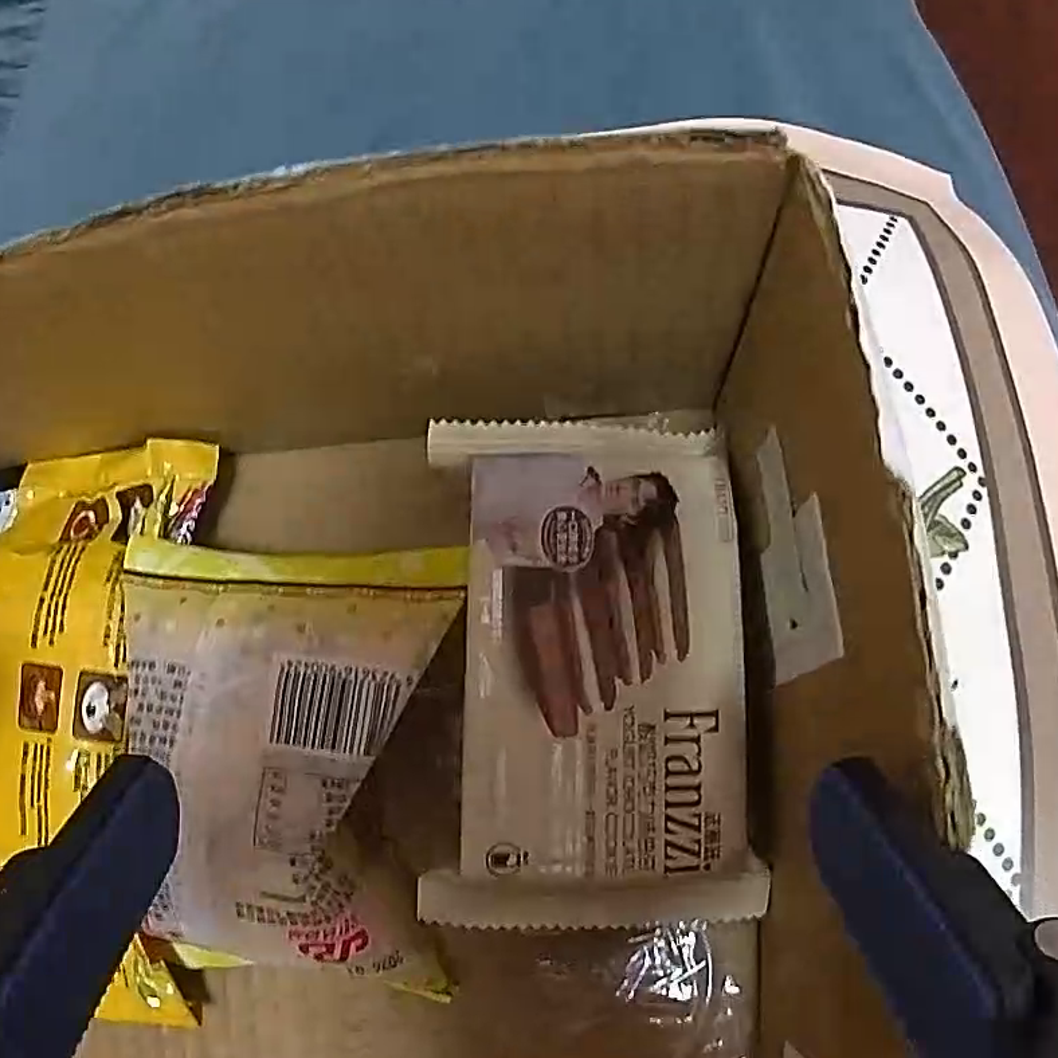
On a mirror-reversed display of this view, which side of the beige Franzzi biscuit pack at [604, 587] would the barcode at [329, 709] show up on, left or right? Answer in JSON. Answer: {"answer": "right"}
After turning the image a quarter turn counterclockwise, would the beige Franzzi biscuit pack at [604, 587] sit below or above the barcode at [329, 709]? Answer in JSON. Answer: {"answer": "above"}
